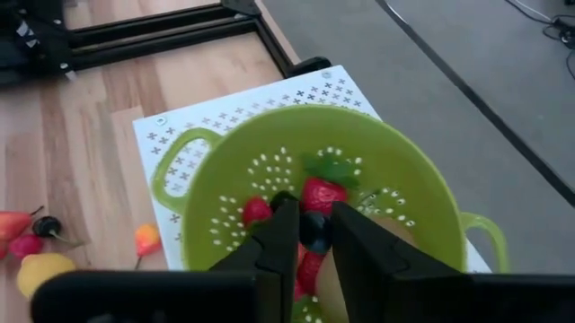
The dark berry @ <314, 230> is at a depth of 0.101 m.
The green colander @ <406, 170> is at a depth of 0.188 m.
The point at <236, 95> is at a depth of 0.282 m.
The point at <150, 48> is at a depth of 0.484 m.
